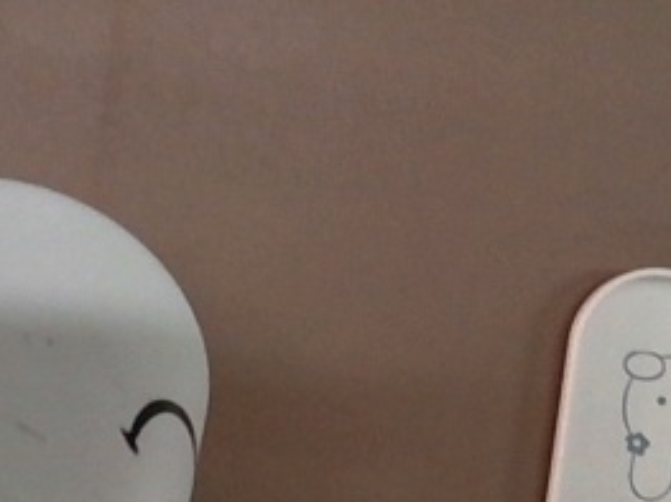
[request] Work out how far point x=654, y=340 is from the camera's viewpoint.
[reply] About 0.427 m
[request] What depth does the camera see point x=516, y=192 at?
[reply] About 0.413 m
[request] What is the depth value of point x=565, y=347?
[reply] About 0.422 m
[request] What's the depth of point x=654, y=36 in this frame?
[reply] About 0.424 m
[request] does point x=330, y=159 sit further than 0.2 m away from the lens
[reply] Yep
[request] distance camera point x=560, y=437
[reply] About 0.418 m
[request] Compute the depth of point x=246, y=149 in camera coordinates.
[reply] About 0.386 m
